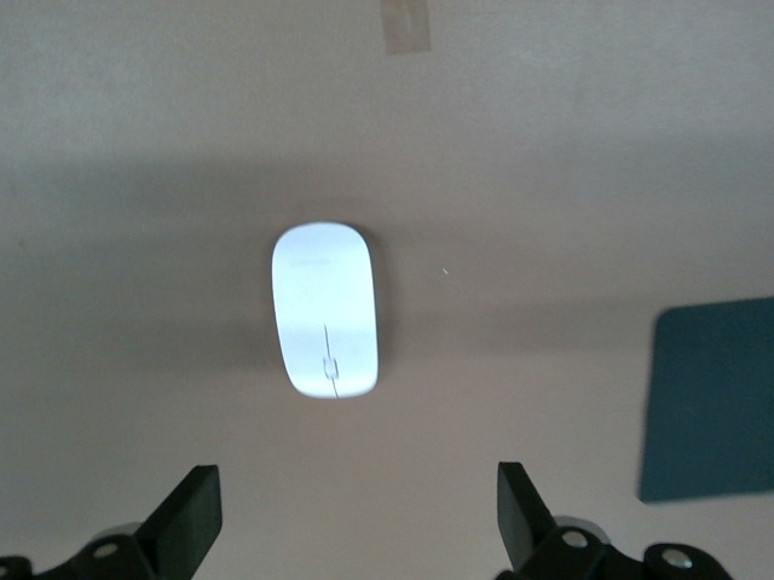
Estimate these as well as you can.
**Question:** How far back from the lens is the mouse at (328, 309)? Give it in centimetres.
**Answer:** 27.4 centimetres.

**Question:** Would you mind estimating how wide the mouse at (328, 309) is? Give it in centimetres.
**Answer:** I'd put it at 5.9 centimetres.

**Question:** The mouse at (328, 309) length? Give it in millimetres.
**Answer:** Probably 112 millimetres.

